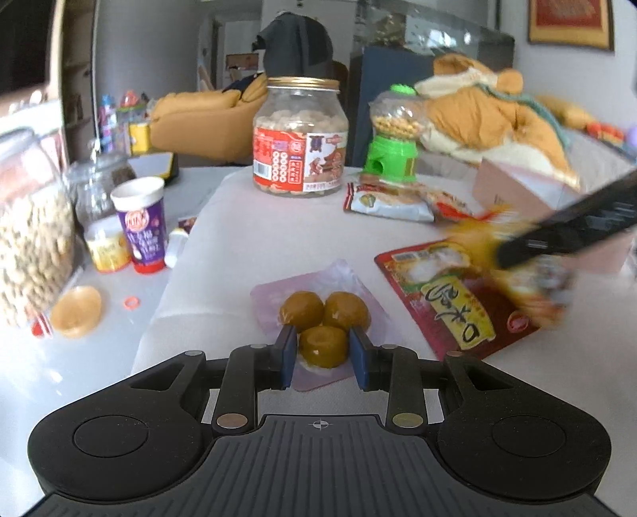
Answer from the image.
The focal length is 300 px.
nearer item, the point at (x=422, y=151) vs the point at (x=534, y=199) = the point at (x=534, y=199)
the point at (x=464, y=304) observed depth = 7.2 in
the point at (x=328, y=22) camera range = 131.3 in
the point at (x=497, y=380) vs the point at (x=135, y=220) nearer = the point at (x=497, y=380)
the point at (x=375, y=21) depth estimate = 48.6 in
